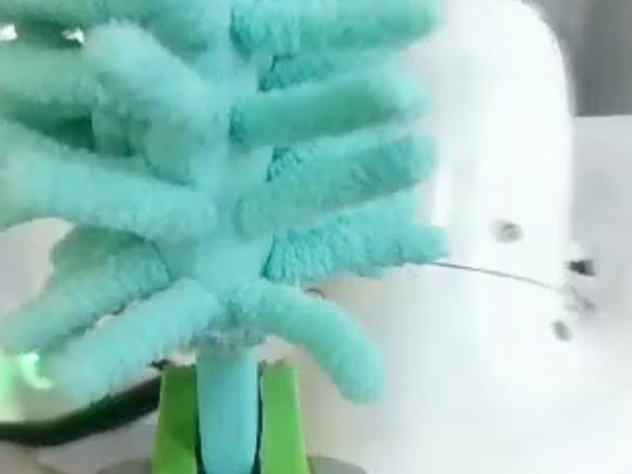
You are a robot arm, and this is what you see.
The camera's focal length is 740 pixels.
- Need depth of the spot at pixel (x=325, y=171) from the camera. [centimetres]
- 9.5 centimetres.
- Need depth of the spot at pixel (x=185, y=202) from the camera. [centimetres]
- 9.1 centimetres.
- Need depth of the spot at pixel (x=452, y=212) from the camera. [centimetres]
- 26.7 centimetres.
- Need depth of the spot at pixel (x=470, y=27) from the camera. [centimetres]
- 28.5 centimetres.
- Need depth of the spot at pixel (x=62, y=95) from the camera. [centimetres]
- 8.8 centimetres.
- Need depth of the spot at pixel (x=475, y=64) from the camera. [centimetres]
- 28.2 centimetres.
